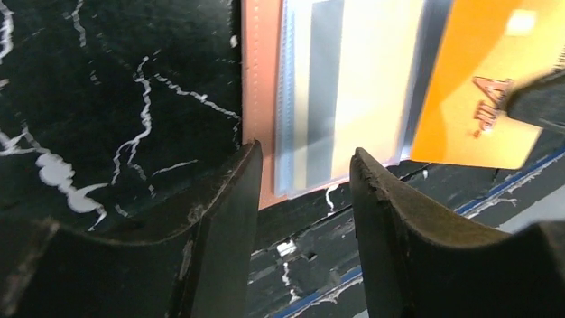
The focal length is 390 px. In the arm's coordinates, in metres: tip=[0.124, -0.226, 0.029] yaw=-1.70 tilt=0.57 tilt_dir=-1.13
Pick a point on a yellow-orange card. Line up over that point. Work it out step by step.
Yellow-orange card: pixel (516, 35)
Where the gripper would land: (291, 137)
Error right in the picture ≈ 0.081 m
Error up in the picture ≈ 0.038 m
Picture right, in the arm's axes = (cos(yaw), sin(yaw)) = (cos(-1.70), sin(-1.70)) = (-0.129, -0.992)
Picture up, in the arm's axes = (-sin(yaw), cos(yaw)) = (0.992, -0.129)
Move = error right × picture right + error up × picture up = 0.081 × (-0.129, -0.992) + 0.038 × (0.992, -0.129) = (0.027, -0.085) m
New position = tip + move = (0.124, -0.226) + (0.027, -0.085) = (0.151, -0.311) m
Distance to move = √(0.027² + (-0.085)²) = 0.089 m
Lined up before moving (within 0.02 m)? 0.089 ≥ 0.02, so no
